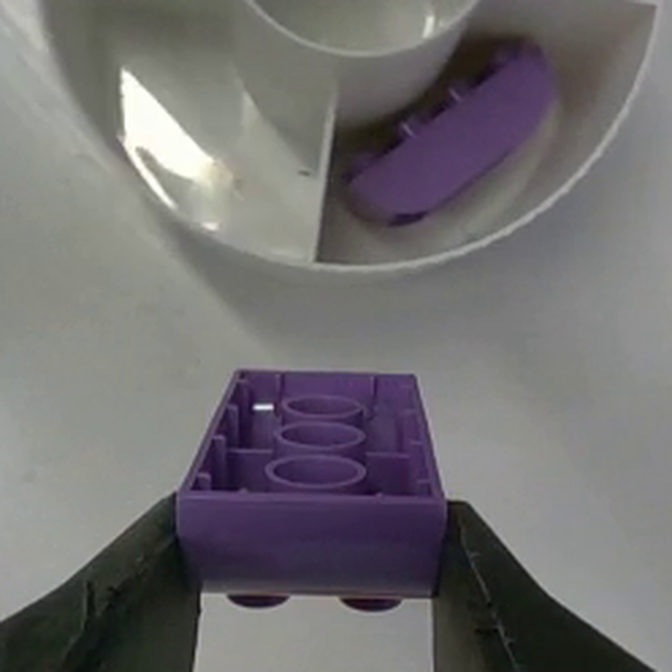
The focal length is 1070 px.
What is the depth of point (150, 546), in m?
0.122
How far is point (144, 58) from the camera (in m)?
0.317
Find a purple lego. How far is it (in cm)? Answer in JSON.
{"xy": [310, 497], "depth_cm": 12.8}
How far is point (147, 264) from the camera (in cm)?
33.9
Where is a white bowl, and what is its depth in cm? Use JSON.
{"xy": [142, 23], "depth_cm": 30.8}
